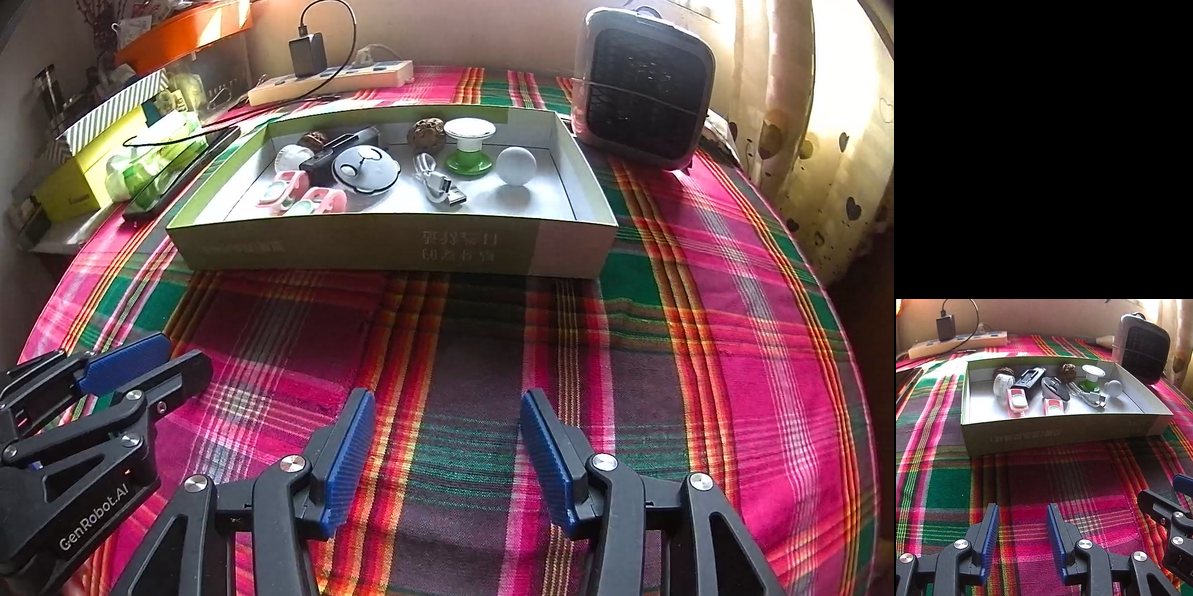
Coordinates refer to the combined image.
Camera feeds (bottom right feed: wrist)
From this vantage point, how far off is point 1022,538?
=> 11.2 centimetres
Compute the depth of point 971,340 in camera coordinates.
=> 35.6 centimetres
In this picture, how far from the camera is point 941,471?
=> 13.9 centimetres
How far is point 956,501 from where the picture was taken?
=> 12.3 centimetres
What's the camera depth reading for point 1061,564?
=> 6.9 centimetres
